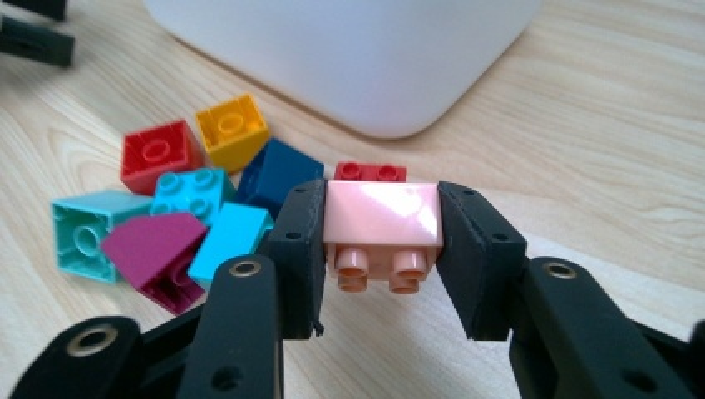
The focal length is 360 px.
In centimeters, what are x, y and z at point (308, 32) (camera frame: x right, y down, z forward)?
(-1.8, -7.2, 15.3)

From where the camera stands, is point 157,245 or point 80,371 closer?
point 80,371

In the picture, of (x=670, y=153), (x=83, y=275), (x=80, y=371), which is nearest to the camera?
(x=80, y=371)

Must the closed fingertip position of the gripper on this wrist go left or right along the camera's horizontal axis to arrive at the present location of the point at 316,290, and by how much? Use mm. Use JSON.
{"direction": "left", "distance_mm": 17}

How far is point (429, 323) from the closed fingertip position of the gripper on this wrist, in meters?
0.053

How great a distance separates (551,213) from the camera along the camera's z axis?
0.163 metres

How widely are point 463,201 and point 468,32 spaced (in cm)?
9.6

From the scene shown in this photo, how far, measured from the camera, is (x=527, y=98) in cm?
20.6

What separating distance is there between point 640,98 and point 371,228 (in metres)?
0.197

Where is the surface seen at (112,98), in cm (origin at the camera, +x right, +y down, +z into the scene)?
(-16.0, -6.8, 24.1)

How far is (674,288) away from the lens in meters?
0.140

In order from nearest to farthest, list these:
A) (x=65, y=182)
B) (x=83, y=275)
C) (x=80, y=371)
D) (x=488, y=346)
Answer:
(x=80, y=371), (x=488, y=346), (x=83, y=275), (x=65, y=182)

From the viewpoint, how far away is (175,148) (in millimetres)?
182

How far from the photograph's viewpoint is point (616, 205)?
0.533 feet

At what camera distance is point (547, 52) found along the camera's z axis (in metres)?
0.229

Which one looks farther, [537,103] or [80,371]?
[537,103]

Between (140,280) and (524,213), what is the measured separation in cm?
15.9

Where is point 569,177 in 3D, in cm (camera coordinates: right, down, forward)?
(10.6, -1.1, 17.3)

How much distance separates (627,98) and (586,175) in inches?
2.62

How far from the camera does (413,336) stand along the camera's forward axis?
13.8 cm

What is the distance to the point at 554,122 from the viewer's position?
19.5cm

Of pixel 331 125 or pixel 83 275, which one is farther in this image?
pixel 331 125

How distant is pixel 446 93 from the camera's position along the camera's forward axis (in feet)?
0.566

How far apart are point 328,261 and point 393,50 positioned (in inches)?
3.43

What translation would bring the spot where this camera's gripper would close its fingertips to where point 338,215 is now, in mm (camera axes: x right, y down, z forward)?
(-12, -4, -13)

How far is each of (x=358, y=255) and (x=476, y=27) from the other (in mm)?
120

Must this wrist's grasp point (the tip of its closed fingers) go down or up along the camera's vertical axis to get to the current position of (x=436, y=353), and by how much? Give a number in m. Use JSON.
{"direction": "down", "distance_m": 0.049}
